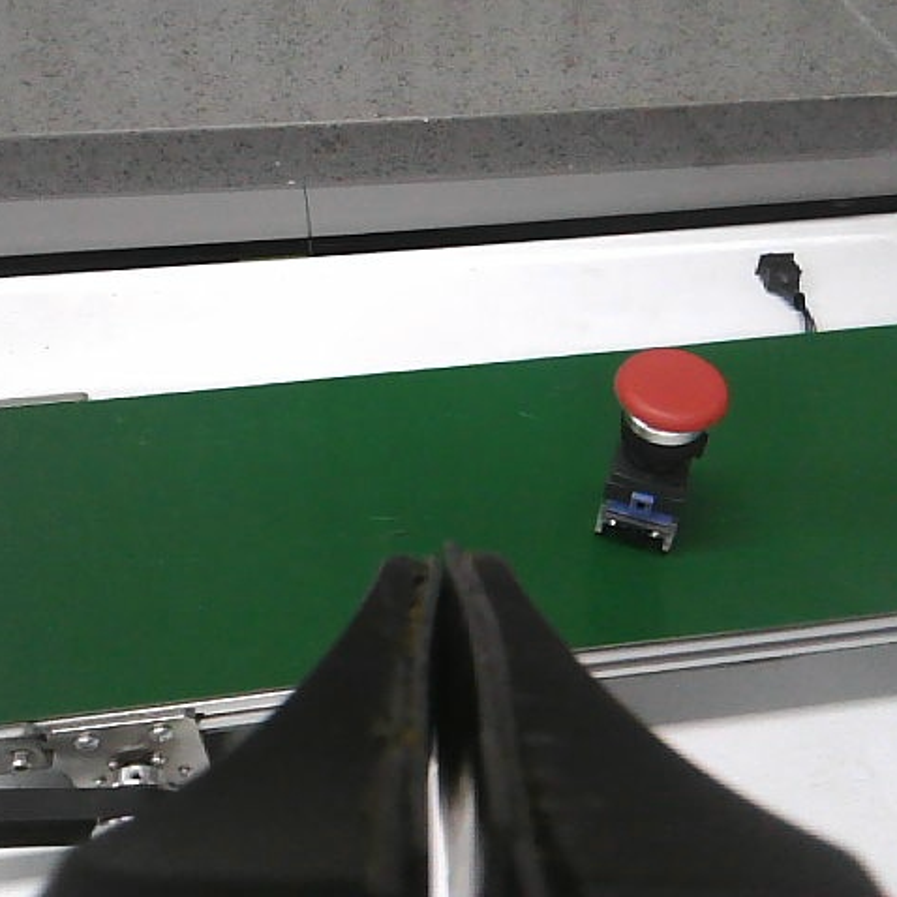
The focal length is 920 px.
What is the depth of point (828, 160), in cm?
58.4
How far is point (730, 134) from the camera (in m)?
0.56
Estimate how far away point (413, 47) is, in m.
0.58
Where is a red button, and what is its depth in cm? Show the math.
Position in the image: (670, 389)
Opposite edges: (616, 391), (727, 391)
Apparent size = 727 - 616 = 111 px
Actual size ≈ 3.7 cm
Depth = focal length × actual size / apparent size = 920 × 3.7 / 111 = 30.7 cm
